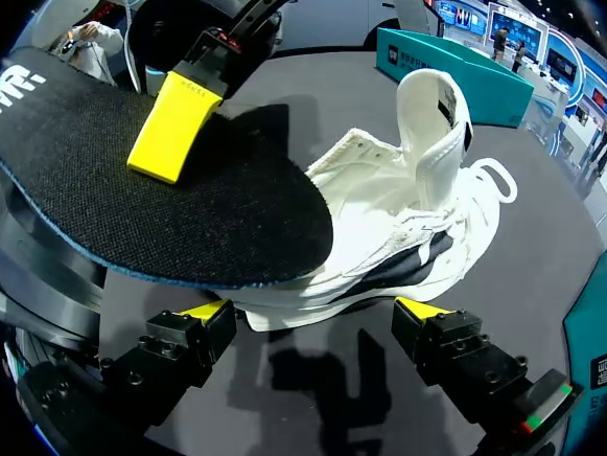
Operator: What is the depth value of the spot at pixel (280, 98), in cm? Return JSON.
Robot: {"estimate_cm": 42.9}
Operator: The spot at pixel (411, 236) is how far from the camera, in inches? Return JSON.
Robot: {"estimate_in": 4.1}
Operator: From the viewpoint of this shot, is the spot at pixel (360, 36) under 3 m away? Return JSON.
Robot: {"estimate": true}
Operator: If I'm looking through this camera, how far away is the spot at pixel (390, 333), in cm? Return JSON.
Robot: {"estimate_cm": 16.7}
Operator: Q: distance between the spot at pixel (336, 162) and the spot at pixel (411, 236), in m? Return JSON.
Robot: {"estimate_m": 0.068}
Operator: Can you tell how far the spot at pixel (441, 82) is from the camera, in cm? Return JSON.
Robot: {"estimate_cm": 7.2}
